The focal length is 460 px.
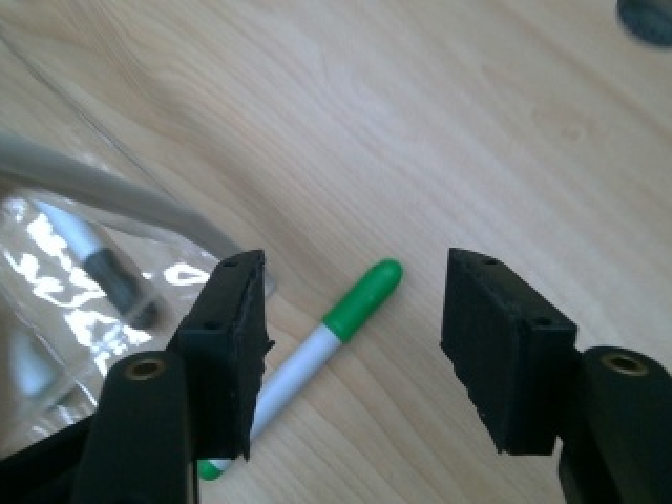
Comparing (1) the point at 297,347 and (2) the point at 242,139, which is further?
(2) the point at 242,139

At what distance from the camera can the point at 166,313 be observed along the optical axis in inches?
9.12

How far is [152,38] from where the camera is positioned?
10.67 inches

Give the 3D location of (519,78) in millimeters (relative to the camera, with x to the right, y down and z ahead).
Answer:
(105, -99, 264)

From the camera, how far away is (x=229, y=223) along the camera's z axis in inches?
9.57

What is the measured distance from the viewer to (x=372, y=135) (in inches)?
10.08

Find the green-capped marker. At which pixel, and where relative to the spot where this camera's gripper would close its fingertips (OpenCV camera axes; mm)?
(334, 324), offset (-5, 28, 102)

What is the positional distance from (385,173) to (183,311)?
0.13 m

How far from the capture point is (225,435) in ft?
0.24

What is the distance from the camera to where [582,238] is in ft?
0.79

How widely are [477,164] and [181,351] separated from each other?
0.22 m

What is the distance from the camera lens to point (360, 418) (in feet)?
0.72

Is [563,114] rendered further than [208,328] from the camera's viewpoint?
Yes

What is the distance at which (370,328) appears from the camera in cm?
23.1

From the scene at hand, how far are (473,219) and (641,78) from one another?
0.13 m

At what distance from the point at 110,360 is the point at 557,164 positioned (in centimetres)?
25.7

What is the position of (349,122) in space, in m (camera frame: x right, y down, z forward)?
(0.007, -0.073, 0.258)

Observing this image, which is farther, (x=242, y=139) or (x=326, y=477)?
(x=242, y=139)
